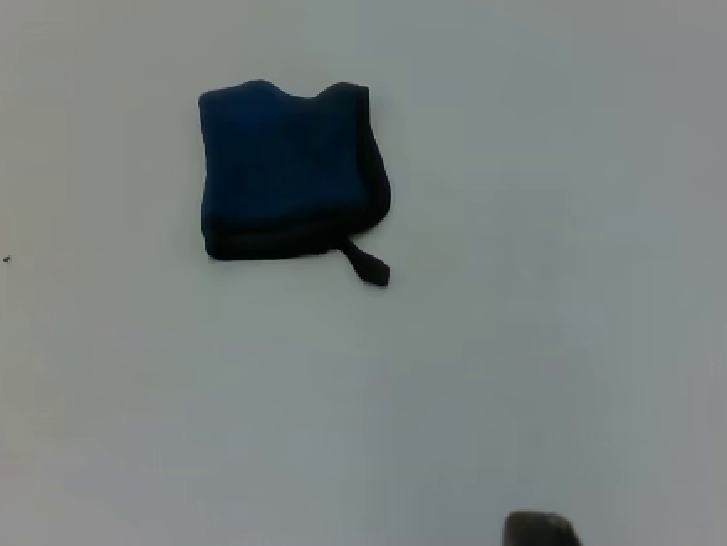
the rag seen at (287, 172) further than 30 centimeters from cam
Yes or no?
Yes.
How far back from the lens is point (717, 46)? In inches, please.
Approximately 26.4 inches.
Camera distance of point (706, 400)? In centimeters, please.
Approximately 52.6 centimeters.
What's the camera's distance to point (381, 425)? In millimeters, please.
Approximately 520 millimeters.
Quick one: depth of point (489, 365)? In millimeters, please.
Approximately 540 millimeters.
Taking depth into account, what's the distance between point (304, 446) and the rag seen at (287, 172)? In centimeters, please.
Approximately 17.0 centimeters.
